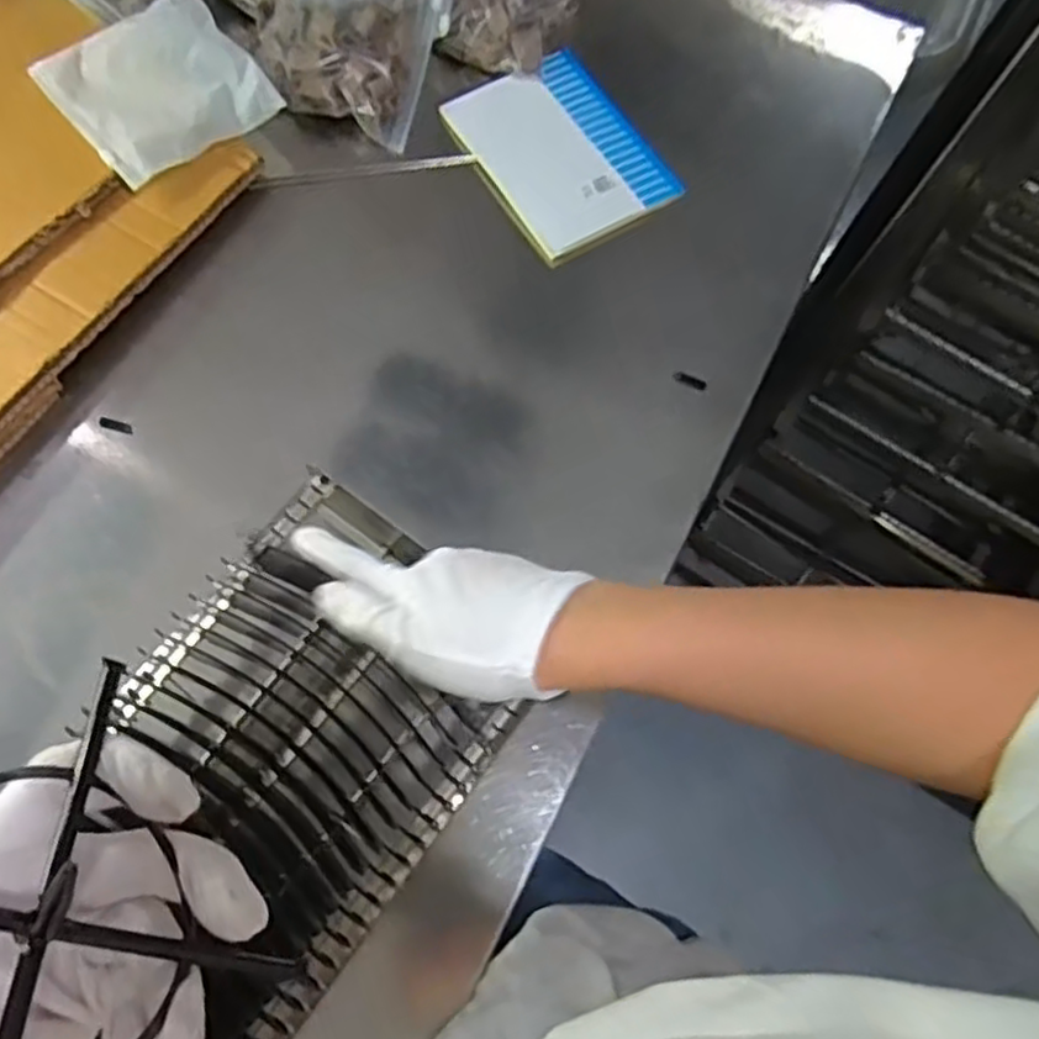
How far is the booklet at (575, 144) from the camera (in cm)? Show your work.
Opposite edges: (502, 76), (615, 233)
Real size ≈ 15.3 cm
Size in the image = sqrt((615 - 502)^2 + (233 - 76)^2) = 193 px
Focal length ≈ 850 px
Depth = focal length * real size / size in the image = 850 * 15.3 / 193 = 67.4 cm
